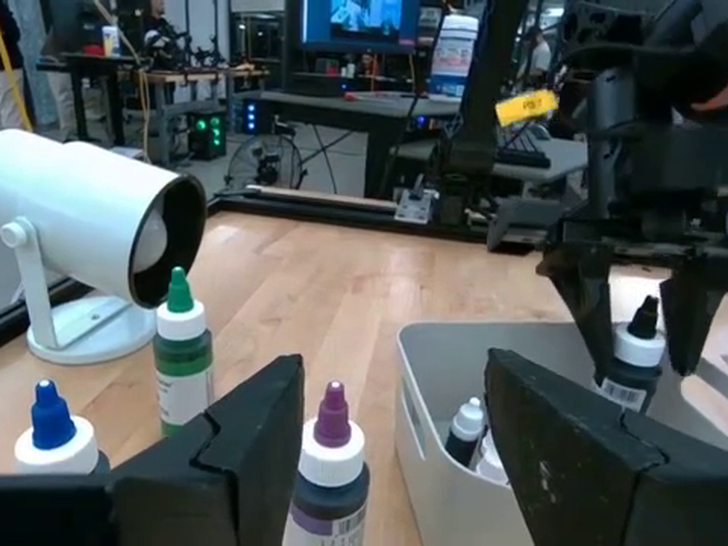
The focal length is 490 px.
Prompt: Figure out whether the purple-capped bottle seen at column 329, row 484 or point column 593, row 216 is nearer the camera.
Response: the purple-capped bottle seen at column 329, row 484

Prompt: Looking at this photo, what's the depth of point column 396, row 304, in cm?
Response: about 52.8 cm

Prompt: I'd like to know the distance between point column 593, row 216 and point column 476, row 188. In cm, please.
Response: about 44.4 cm

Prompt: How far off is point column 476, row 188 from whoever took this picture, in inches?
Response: about 29.2 in

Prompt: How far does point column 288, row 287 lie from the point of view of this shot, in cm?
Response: about 54.5 cm

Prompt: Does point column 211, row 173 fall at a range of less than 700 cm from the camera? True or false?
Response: true

